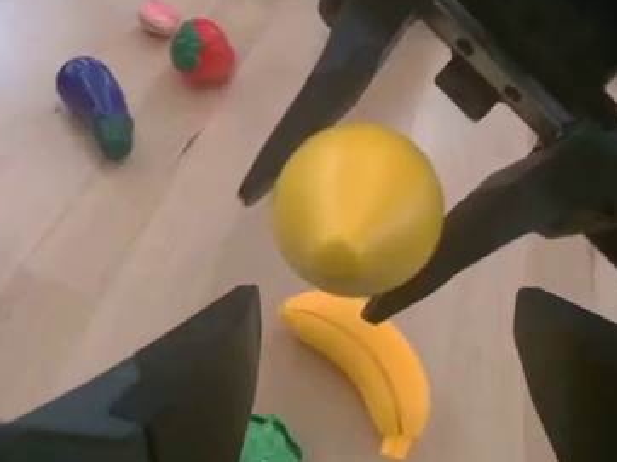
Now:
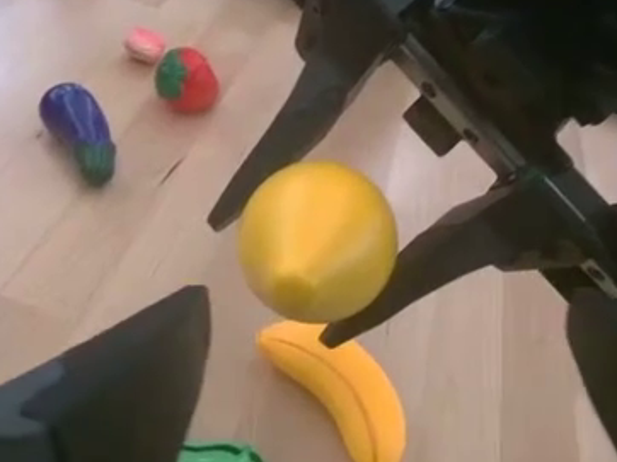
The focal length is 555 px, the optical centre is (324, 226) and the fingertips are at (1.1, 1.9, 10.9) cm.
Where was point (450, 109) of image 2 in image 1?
[490, 66]
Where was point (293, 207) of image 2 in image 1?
[334, 172]
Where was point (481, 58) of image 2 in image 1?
[524, 7]
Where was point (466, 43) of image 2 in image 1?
out of view
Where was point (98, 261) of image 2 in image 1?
[119, 235]
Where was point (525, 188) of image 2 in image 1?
[573, 146]
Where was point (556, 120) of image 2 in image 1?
[604, 71]
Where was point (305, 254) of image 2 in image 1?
[349, 222]
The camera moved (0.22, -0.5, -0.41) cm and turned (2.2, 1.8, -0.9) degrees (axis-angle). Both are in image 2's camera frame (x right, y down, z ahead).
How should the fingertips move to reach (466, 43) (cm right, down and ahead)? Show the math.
Same point in image 1: out of view, so can't triangulate
Depth ≈ 16.0 cm
Right of the camera = (x − centre x) × depth ÷ focal length = (466 − 324) × 16.0 ÷ 555 = 4.1 cm
Down from the camera = (y − centre y) × depth ÷ focal length = (43 − 226) × 16.0 ÷ 555 = -5.3 cm
Offset = (right, down, depth) − fingertips = (4.1, -5.3, 16.0) − (1.1, 1.9, 10.9) = (3.0, -7.2, 5.1) cm
Would closing now pinch that exact spot? no
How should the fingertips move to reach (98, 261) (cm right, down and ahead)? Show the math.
Same point in image 1: (119, 235)
Lens distortion: small
Corrected for the turn = (119, 235) rotated by (-2.2, -1.8, 0.9) degrees = (98, 253)
Shift in y = 253 − 261 = -8 px, too small to triangulate
Depth ≈ 31.4 cm
Right of the camera = (x − centre x) × depth ÷ focal length = (98 − 324) × 31.4 ÷ 555 = -12.8 cm
Down from the camera = (y − centre y) × depth ÷ focal length = (261 − 226) × 31.4 ÷ 555 = 2.0 cm
Offset = (right, down, depth) − fingertips = (-12.8, 2.0, 31.4) − (1.1, 1.9, 10.9) = (-13.9, 0.1, 20.5) cm
Would closing now pinch that exact spot? no
